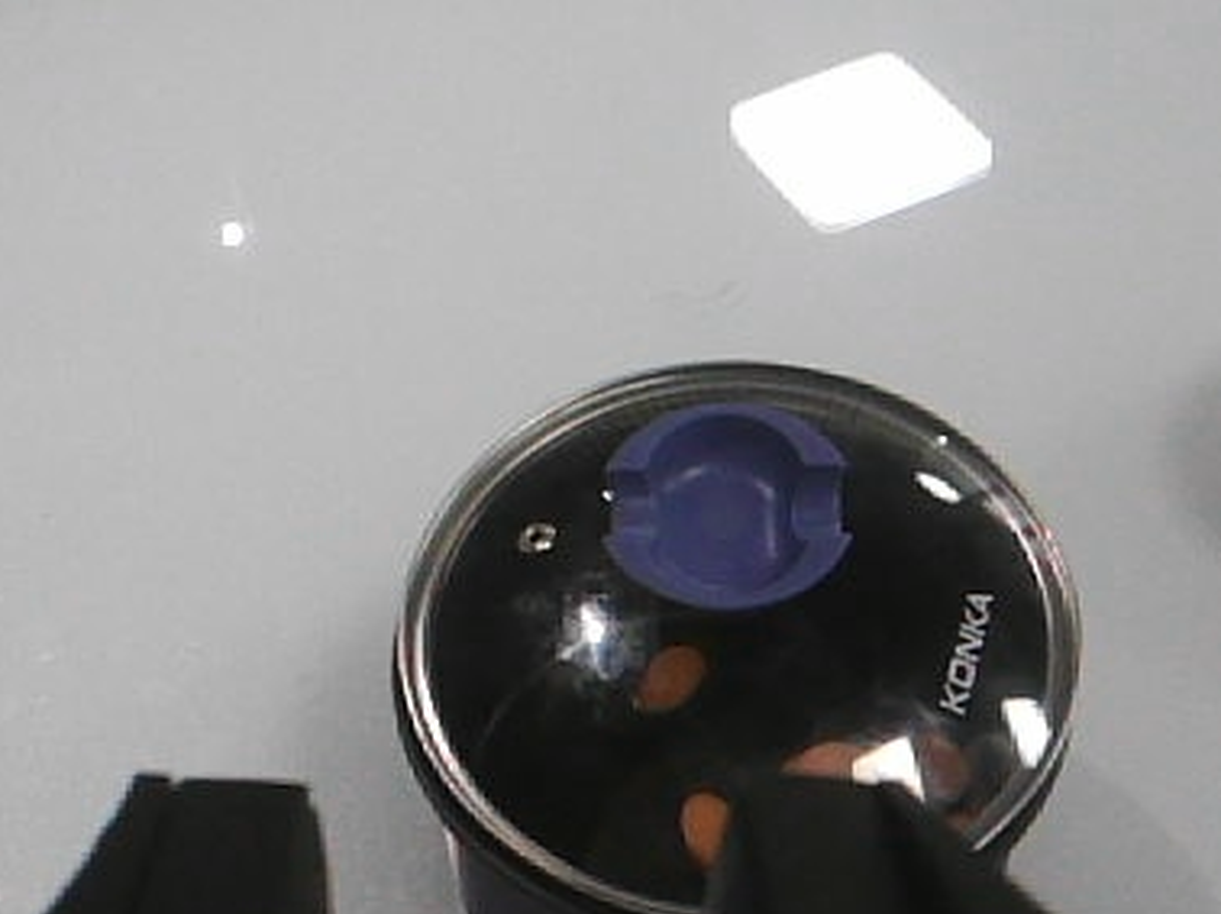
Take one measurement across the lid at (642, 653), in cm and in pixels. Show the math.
Real size ≈ 17.4 cm
Endpoints: (404, 713), (1059, 549)
Size in pixels = sqrt((1059 - 404)^2 + (713 - 549)^2) = 675 px
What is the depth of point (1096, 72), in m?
0.701
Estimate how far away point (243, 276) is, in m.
0.667
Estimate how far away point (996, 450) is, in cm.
56.0
